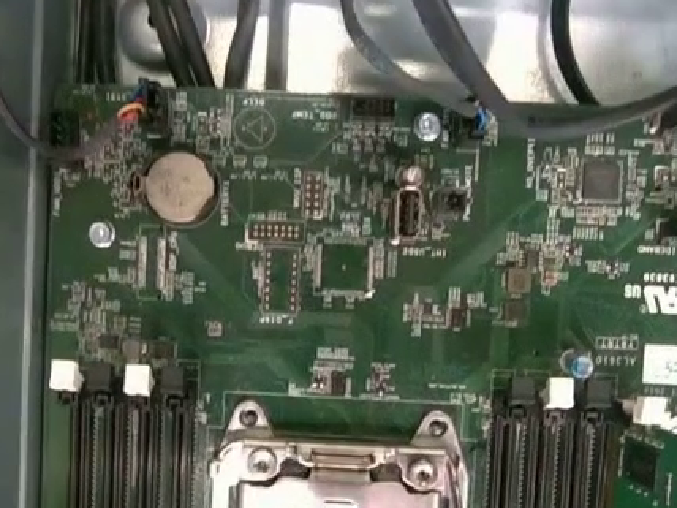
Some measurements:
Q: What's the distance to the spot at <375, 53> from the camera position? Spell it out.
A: One hundred ninety-eight millimetres.
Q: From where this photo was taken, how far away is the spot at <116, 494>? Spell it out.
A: One hundred seventy-eight millimetres.
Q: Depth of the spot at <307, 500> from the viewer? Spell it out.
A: One hundred seventy-four millimetres.
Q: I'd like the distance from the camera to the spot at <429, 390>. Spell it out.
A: One hundred eighty-five millimetres.
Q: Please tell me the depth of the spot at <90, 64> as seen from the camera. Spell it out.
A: One hundred ninety-eight millimetres.
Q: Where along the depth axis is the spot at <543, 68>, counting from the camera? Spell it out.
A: Two hundred two millimetres.
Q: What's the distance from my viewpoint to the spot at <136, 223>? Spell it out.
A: One hundred eighty-four millimetres.
